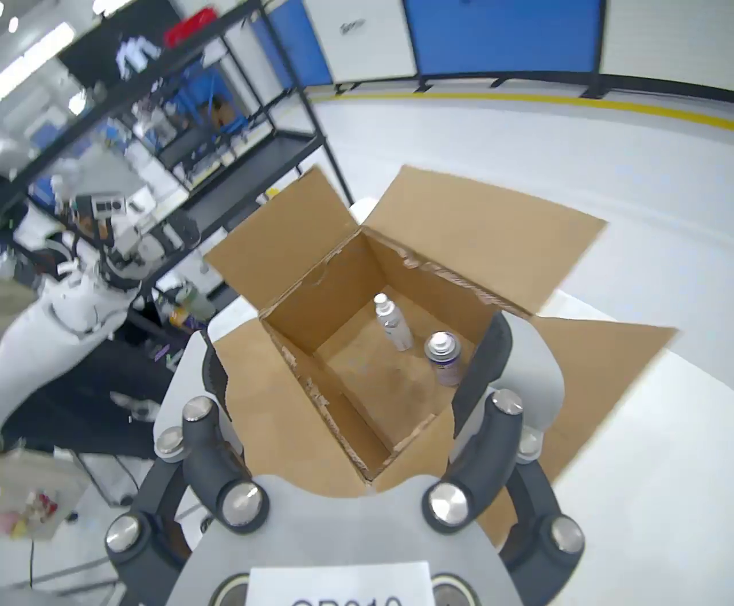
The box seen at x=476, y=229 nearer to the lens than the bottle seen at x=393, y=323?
Yes.
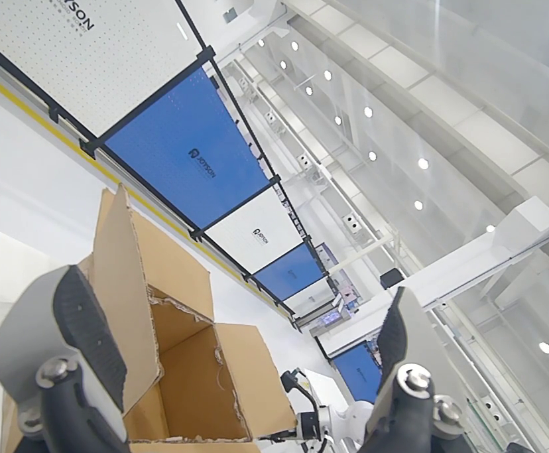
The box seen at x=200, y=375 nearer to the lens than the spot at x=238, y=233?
Yes.
